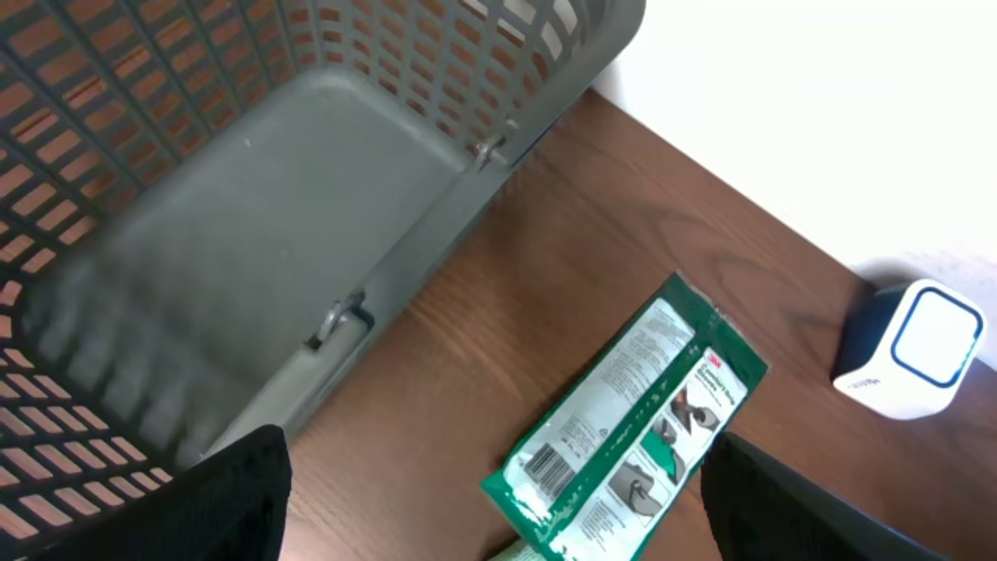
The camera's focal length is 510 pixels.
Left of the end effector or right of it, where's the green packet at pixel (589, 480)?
right
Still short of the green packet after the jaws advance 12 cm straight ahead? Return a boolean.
True
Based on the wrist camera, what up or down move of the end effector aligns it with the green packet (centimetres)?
down: 26.6
